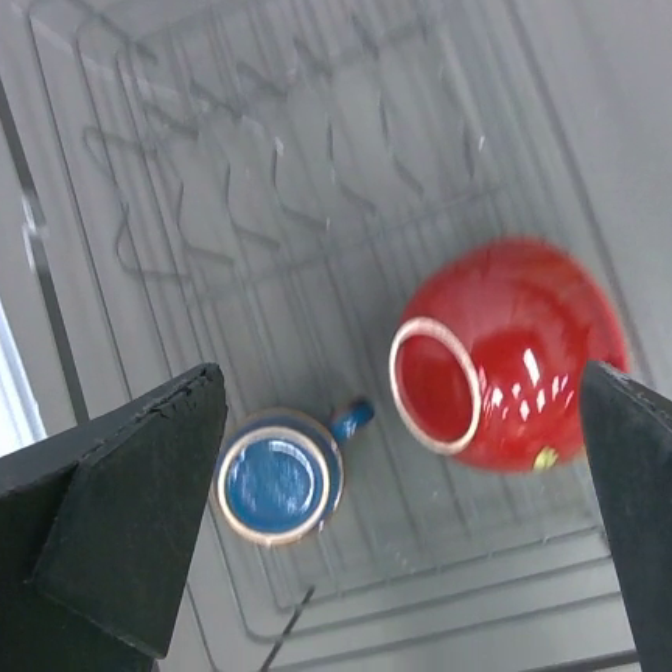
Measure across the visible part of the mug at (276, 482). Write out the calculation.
Physical size ≈ 6.1 cm
Edges: (253, 542), (305, 413)
Apparent size = √((305 − 253)² + (542 − 413)²) = 139 px
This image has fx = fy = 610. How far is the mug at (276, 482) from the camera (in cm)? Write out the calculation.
Distance from the camera = focal length × physical size ÷ apparent size = 610 × 6.1 ÷ 139 = 26.8 cm
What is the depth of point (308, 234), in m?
0.380
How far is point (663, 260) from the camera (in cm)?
33.6
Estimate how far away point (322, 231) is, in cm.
37.8
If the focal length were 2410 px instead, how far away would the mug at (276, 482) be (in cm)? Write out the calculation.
Distance from the camera = focal length × physical size ÷ apparent size = 2410 × 6.1 ÷ 139 = 105.8 cm
